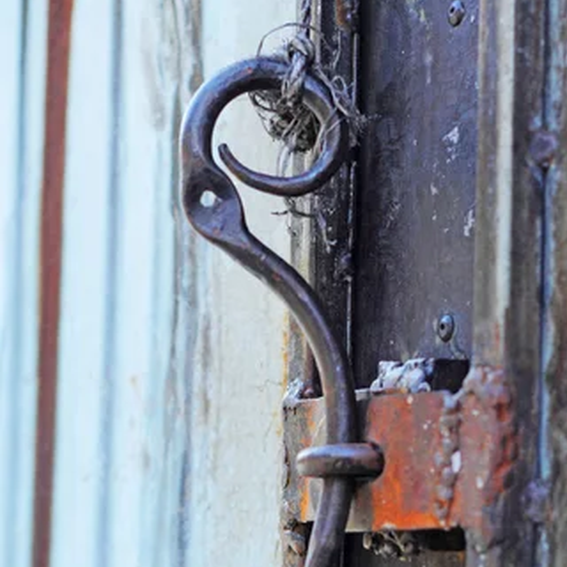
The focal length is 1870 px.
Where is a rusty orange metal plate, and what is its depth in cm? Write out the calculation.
Location: (420, 458)
Endpoints: (287, 477), (516, 445)
Apparent size = √((516 − 287)² + (477 − 445)²) = 231 px
True size ≈ 7.2 cm
Distance from the camera = focal length × true size / apparent size = 1870 × 7.2 / 231 = 58.3 cm
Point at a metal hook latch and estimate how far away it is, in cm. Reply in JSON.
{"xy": [277, 275], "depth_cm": 64.4}
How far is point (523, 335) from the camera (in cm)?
56.8
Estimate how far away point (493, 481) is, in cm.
56.3
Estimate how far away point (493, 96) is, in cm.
57.7
